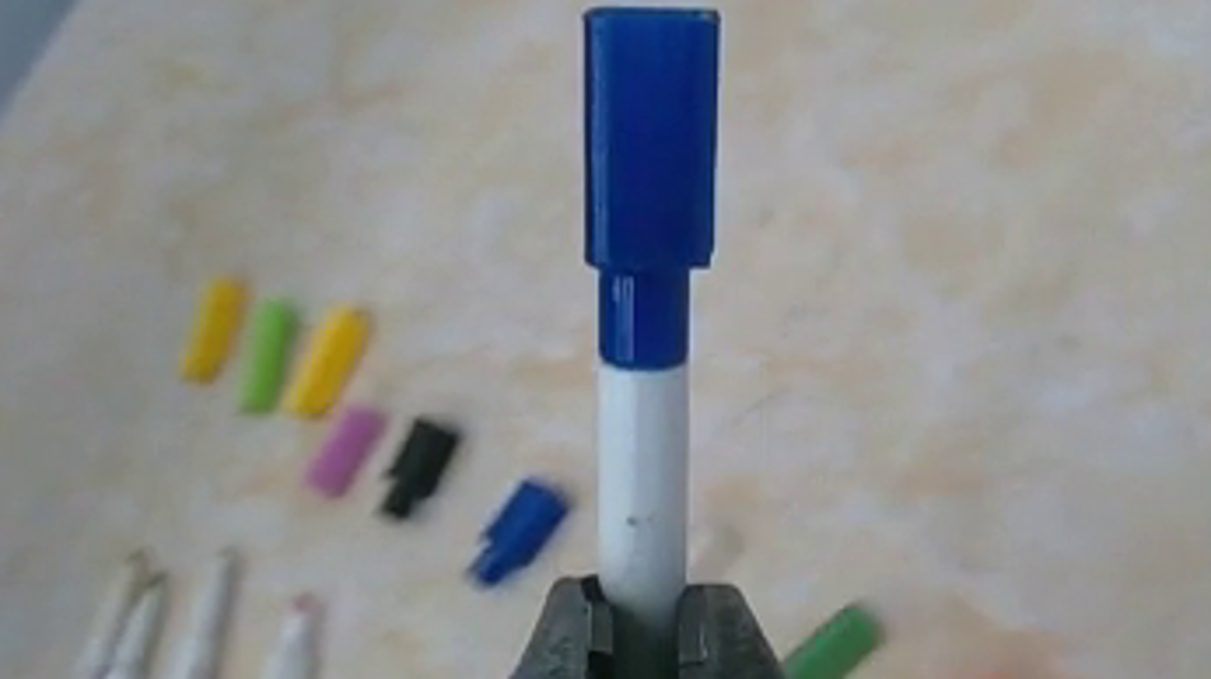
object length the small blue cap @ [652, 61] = 0.03 m
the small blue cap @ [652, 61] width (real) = 0.01 m
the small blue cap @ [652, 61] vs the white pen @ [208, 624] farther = the white pen
